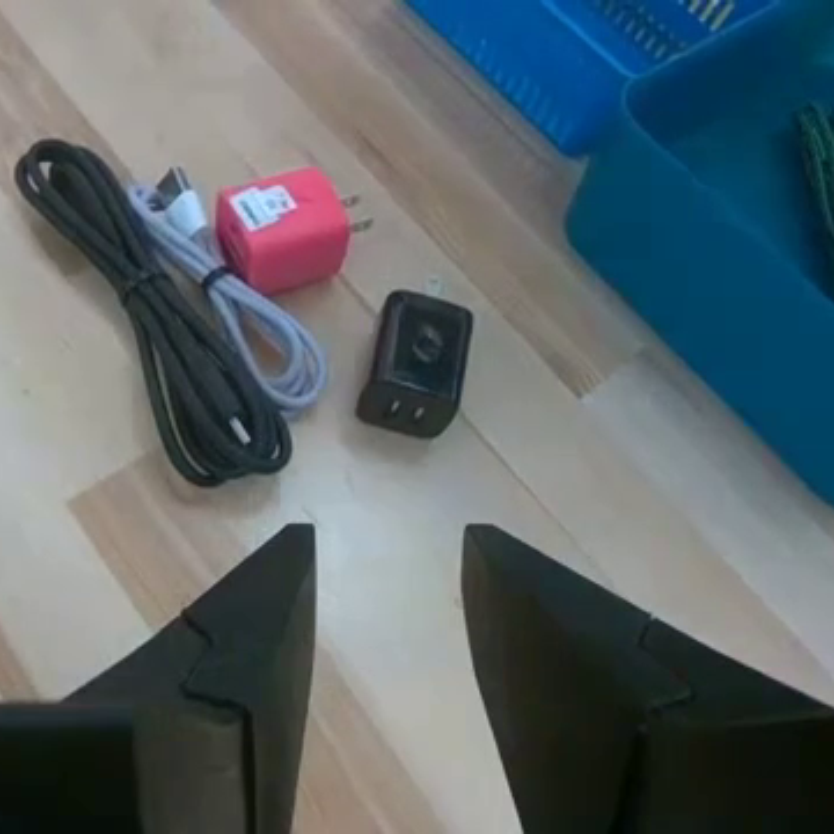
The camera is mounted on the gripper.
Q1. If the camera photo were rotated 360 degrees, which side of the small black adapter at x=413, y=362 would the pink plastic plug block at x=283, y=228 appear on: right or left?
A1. Left.

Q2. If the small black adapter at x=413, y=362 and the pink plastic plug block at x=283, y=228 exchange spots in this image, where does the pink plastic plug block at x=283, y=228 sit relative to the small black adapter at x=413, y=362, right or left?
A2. Right.

